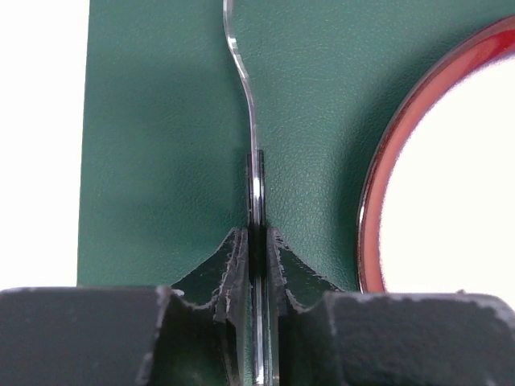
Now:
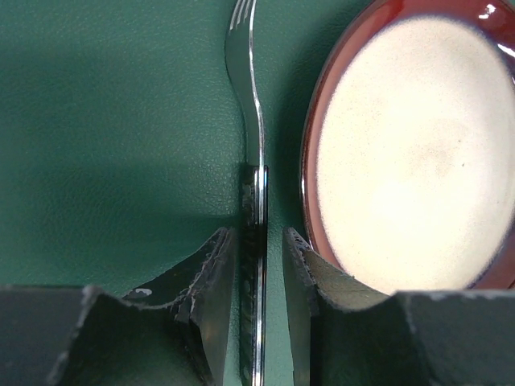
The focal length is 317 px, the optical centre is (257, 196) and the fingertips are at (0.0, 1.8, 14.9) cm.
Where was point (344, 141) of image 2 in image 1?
[418, 184]
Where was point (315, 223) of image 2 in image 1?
[369, 264]
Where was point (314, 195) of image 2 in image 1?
[373, 236]
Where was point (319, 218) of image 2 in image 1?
[377, 260]
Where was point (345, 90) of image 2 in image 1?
[426, 131]
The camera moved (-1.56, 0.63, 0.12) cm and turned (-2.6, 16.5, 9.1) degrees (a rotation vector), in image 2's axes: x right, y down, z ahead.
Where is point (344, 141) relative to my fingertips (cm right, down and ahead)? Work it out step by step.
In image 1: (418, 184)
Lens distortion: small
Corrected for the turn = (418, 184) rotated by (2.6, -16.5, -9.1) degrees = (312, 155)
Shift in x = 312 - 344 = -32 px
Pixels from centre = 312 - 257 = 55 px
Depth = (focal length * move right - pixels from centre * move ahead) / shift = (317 * (-1.56) - 55 * 0.12) / (-32) = (-494.52 - 6.6) / (-32) = -501.12 / (-32) = 15.7 cm
Right of the camera = (x - centre x) * depth / focal length = (344 - 257) * 15.7 / 317 = 4.3 cm
Down from the camera = (y - centre y) * depth / focal length = (141 - 196) * 15.7 / 317 = -2.7 cm
From the fingertips = (right, down, depth) - fingertips = (4.3, -2.7, 15.7) - (0.0, 1.8, 14.9) = (4.3, -4.5, 0.8) cm
Between the fingers? no
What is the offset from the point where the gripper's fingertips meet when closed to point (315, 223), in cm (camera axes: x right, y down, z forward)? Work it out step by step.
In image 1: (369, 264)
Lens distortion: small
Corrected for the turn = (369, 264) rotated by (2.6, -16.5, -9.1) degrees = (281, 235)
Shift in x = 281 - 315 = -34 px
Pixels from centre = 281 - 257 = 24 px
Depth = (focal length * move right - pixels from centre * move ahead) / shift = (317 * (-1.56) - 24 * 0.12) / (-34) = (-494.52 - 2.88) / (-34) = -497.4 / (-34) = 14.6 cm
Right of the camera = (x - centre x) * depth / focal length = (315 - 257) * 14.6 / 317 = 2.7 cm
Down from the camera = (y - centre y) * depth / focal length = (223 - 196) * 14.6 / 317 = 1.2 cm
From the fingertips = (right, down, depth) - fingertips = (2.7, 1.2, 14.6) - (0.0, 1.8, 14.9) = (2.7, -0.6, -0.3) cm
Between the fingers? maybe
